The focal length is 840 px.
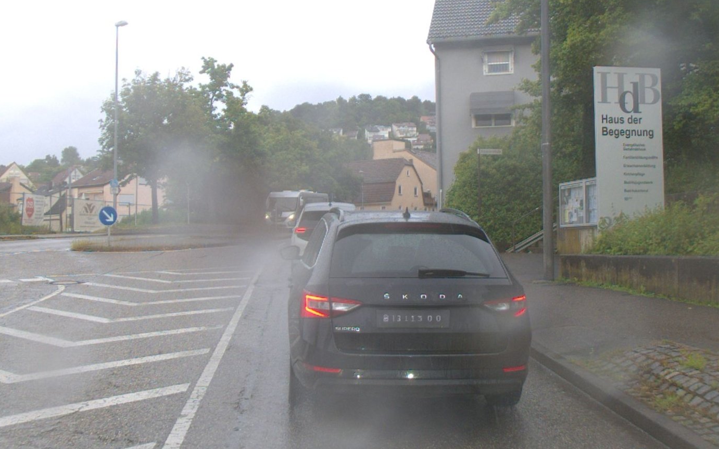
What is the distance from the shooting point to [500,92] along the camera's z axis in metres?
32.8

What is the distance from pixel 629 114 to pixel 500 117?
58.3 ft

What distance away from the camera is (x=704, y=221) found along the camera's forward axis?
490 inches

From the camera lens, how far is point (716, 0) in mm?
19111

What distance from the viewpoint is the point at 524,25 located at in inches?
808

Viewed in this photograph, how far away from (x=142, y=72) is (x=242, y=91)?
11761mm

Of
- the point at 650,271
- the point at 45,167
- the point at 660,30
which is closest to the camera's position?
the point at 650,271

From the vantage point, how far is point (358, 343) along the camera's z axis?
526 centimetres

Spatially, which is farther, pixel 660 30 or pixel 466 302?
pixel 660 30

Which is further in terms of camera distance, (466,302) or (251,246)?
(251,246)

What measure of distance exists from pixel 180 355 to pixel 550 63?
42.7 ft

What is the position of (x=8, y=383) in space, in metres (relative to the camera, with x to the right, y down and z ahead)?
(-2.99, 1.29, 7.18)

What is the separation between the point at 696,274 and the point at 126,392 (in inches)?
320

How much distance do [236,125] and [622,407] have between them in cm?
4874

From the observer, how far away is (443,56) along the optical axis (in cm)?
3360

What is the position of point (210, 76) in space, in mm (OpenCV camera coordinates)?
(-9561, -9049, 53535)

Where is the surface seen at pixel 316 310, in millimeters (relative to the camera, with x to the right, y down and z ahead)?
(-278, 522, 5384)

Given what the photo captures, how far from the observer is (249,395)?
5.23m

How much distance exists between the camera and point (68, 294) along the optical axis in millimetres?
14102

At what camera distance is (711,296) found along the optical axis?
11.3 meters

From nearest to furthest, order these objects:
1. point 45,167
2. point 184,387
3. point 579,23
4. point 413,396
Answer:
point 413,396 → point 184,387 → point 579,23 → point 45,167

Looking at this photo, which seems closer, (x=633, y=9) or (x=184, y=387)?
(x=184, y=387)

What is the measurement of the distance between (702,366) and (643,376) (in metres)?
0.51
